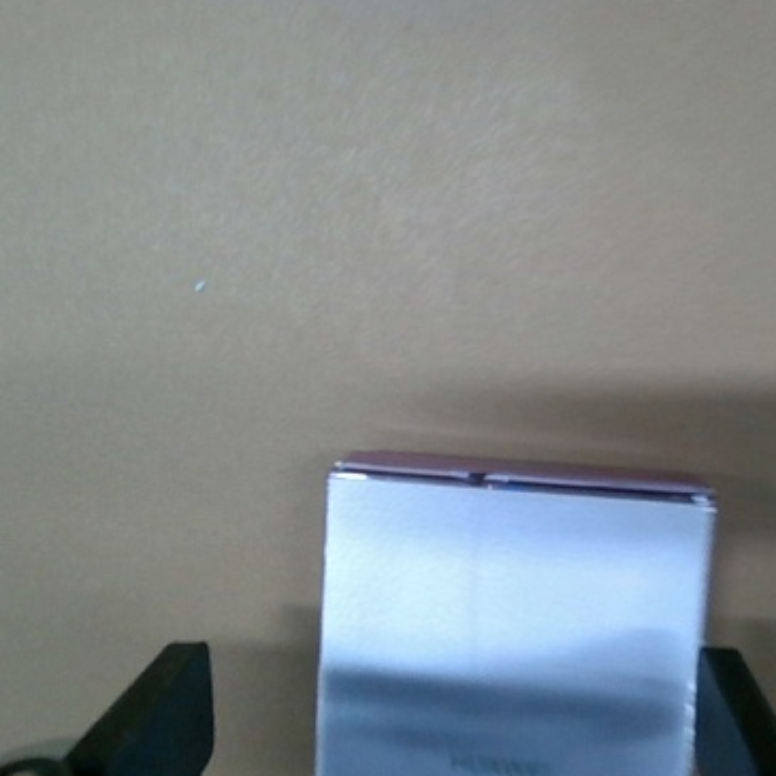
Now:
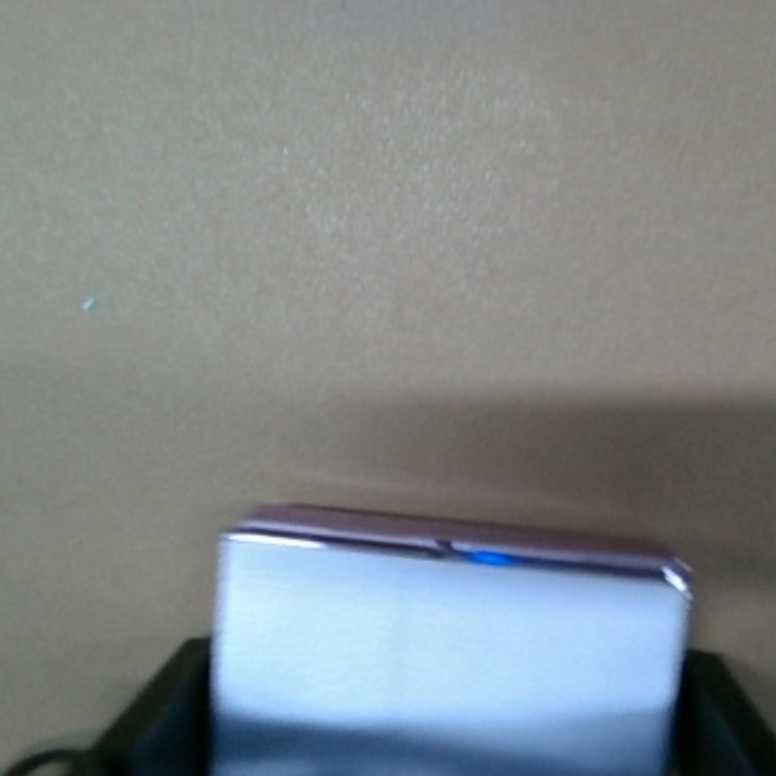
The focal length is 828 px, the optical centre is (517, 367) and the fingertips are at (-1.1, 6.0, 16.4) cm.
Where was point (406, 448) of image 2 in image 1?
[469, 403]
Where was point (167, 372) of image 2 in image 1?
[266, 341]
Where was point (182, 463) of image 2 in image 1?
[280, 419]
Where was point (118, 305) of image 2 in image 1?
[224, 286]
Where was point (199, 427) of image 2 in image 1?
[294, 387]
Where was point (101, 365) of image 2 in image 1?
[211, 337]
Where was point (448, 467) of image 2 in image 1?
[508, 422]
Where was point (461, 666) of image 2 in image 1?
[524, 597]
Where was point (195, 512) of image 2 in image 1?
[292, 462]
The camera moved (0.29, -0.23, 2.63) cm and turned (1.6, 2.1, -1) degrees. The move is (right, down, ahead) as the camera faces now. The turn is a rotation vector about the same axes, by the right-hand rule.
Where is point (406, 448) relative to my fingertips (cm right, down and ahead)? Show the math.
In image 1: (469, 403)
Lens distortion: small
With the camera's turn undone = (469, 403) rotated by (-1.6, -2.1, 1) degrees = (438, 425)
Parallax in x = 438 - 406 = 32 px
Pixels from centre = 438 - 517 = -79 px
Depth = (focal length * move right - pixels from centre * move ahead) / parallax = (828 * 0.29 - (-79) * 2.63) / 32 = (240.12 - (-207.77)) / 32 = 447.89 / 32 = 14.0 cm
Right of the camera = (x - centre x) * depth / focal length = (406 - 517) * 14.0 / 828 = -1.9 cm
Down from the camera = (y - centre y) * depth / focal length = (448 - 367) * 14.0 / 828 = 1.4 cm
Offset = (right, down, depth) - fingertips = (-1.9, 1.4, 14.0) - (-1.1, 6.0, 16.4) = (-0.8, -4.6, -2.4) cm
Is that point where the fingertips would close? no
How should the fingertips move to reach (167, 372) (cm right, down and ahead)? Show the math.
In image 1: (266, 341)
Lens distortion: small
With the camera's turn undone = (266, 341) rotated by (-1.6, -2.1, 1) degrees = (233, 359)
Parallax in x = 233 - 167 = 66 px
Pixels from centre = 233 - 517 = -284 px
Depth = (focal length * move right - pixels from centre * move ahead) / parallax = (828 * 0.29 - (-284) * 2.63) / 66 = (240.12 - (-746.92)) / 66 = 987.04 / 66 = 15.0 cm
Right of the camera = (x - centre x) * depth / focal length = (167 - 517) * 15.0 / 828 = -6.3 cm
Down from the camera = (y - centre y) * depth / focal length = (372 - 367) * 15.0 / 828 = 0.1 cm
Offset = (right, down, depth) - fingertips = (-6.3, 0.1, 15.0) - (-1.1, 6.0, 16.4) = (-5.2, -5.9, -1.4) cm
Is that point where the fingertips would close? no
